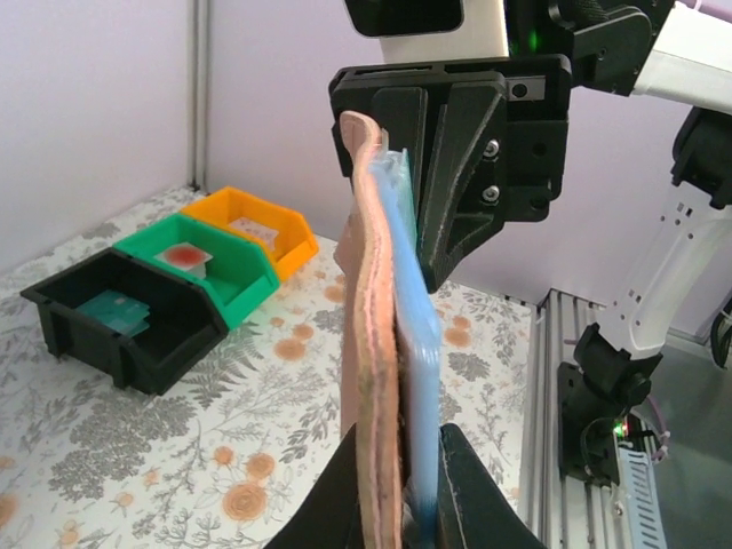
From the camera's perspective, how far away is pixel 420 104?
7.27 inches

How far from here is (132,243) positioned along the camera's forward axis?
66.2cm

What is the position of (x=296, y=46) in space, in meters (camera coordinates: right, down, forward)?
(-0.115, -0.383, 0.837)

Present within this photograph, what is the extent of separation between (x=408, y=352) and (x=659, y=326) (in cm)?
54.4

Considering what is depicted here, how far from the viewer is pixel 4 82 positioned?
23.29 inches

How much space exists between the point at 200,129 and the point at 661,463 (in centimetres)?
92.9

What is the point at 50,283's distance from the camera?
56.6 cm

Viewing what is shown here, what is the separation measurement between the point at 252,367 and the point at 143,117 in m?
0.476

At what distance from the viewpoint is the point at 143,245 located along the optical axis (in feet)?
2.235

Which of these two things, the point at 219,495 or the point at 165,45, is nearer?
the point at 219,495

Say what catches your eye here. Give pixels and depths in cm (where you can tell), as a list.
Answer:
- black bin (82, 326): 53.7 cm
- pale card (254, 235)
- orange bin (294, 246): 81.8 cm
- teal card (117, 309): 62.5 cm
- white card (185, 257)
- green bin (237, 286)

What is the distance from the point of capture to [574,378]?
69.6cm

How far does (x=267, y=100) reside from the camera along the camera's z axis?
2.952ft

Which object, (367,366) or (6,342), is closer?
(367,366)

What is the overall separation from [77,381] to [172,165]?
1.639ft

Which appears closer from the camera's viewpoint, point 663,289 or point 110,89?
point 663,289

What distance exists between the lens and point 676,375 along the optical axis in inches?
29.91

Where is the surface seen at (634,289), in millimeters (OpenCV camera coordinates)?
(291, 17, 517)
